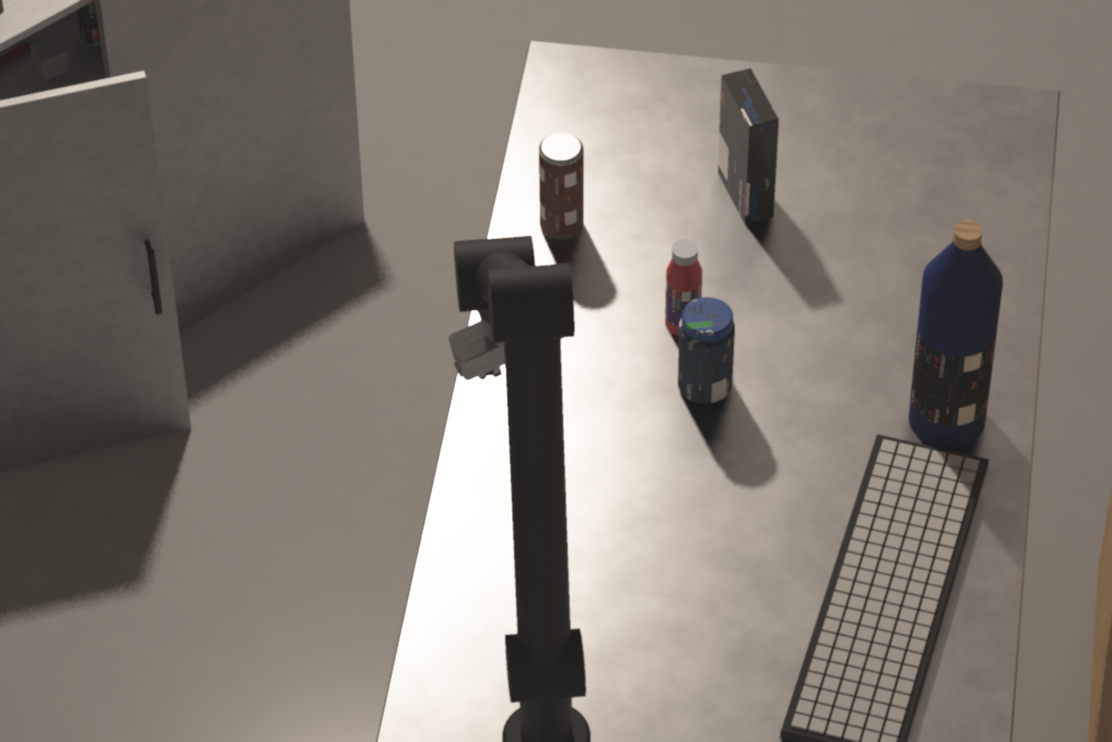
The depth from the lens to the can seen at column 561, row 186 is 13.8ft.
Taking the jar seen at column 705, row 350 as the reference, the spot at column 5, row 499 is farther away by 4.0ft.
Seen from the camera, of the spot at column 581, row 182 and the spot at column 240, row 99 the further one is the spot at column 240, row 99.
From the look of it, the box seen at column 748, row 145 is 13.8ft from the camera.
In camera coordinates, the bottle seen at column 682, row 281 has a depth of 13.5ft.
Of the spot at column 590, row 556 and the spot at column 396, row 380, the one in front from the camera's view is the spot at column 590, row 556.
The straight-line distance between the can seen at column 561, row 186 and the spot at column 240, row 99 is 3.7ft.
